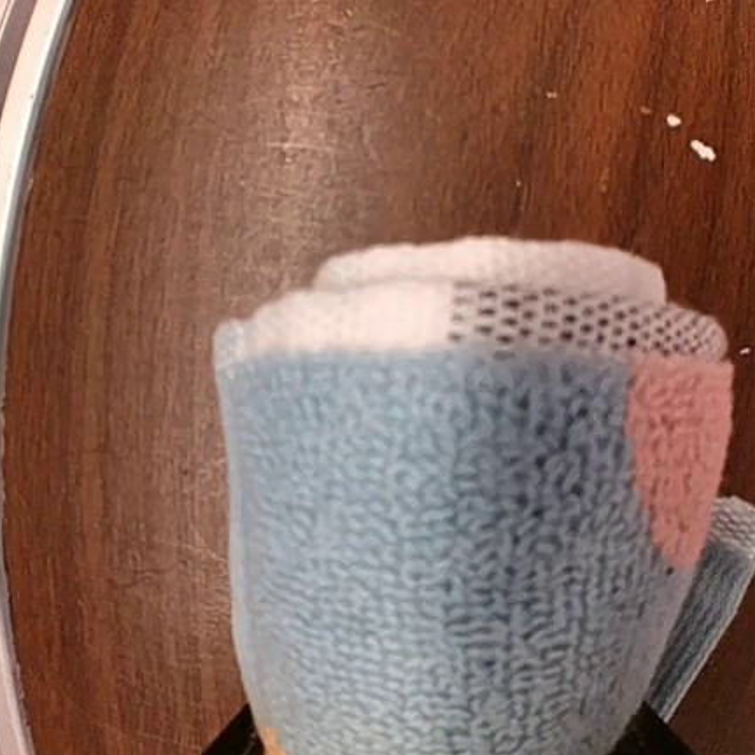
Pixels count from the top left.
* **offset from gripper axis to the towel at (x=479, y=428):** 0.00 metres to the right, 0.07 metres up
